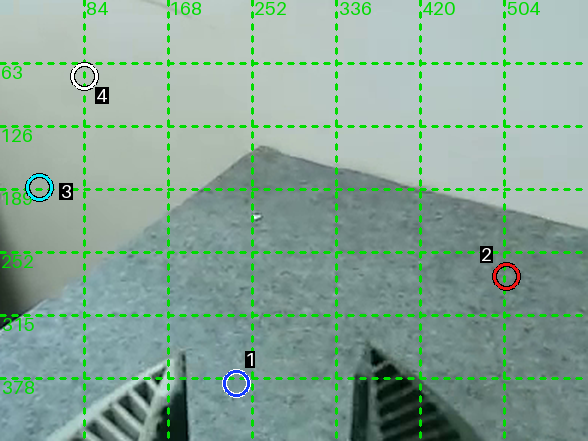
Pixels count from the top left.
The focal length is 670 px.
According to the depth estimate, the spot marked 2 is 479 millimetres from the camera.
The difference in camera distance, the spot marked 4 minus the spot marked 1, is 375 millimetres.
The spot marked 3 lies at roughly 999 millimetres from the camera.
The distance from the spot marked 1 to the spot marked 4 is 509 millimetres.
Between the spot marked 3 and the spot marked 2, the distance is 749 millimetres.
